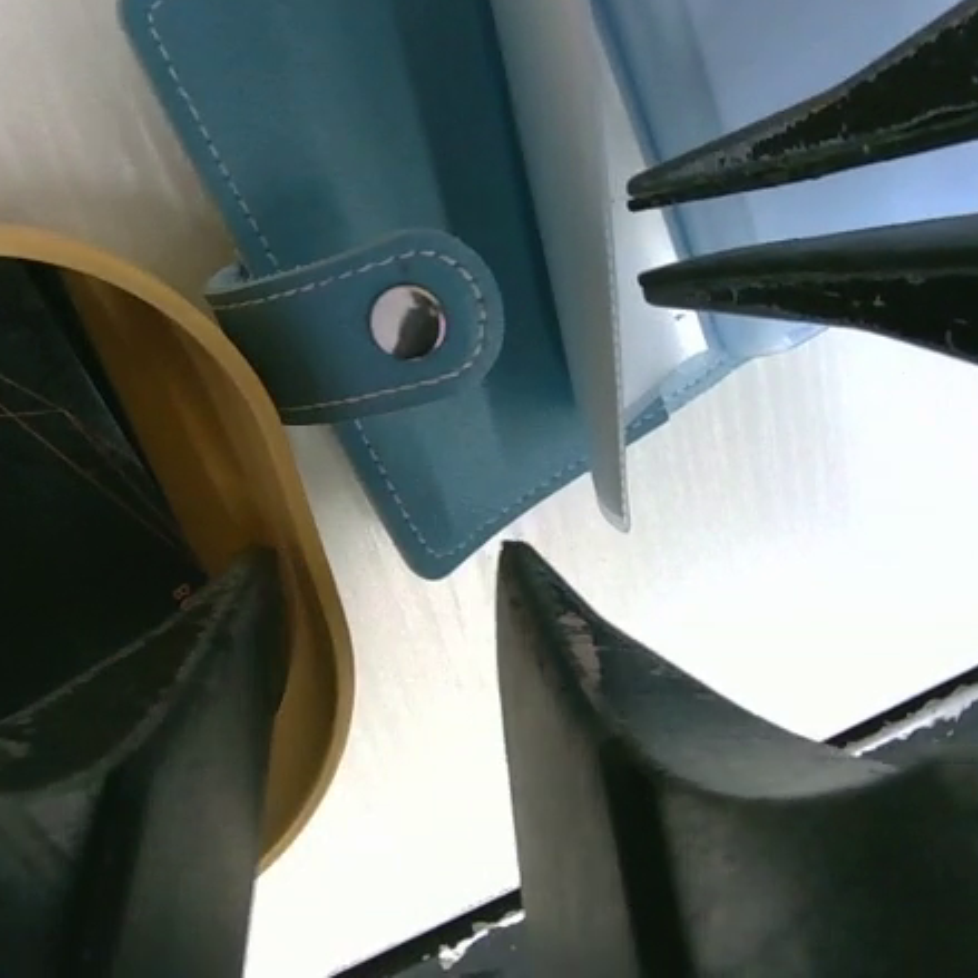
How big is the gap between the gripper tips and the card holder seen at 315,30?
81 mm.
From the tips of the fingers, how far forward along the approach axis is the tan oval tray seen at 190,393?
19 mm.
If I wanted my jaws lined up with the tan oval tray, how far would I slide sideways?
Left: 29 mm.
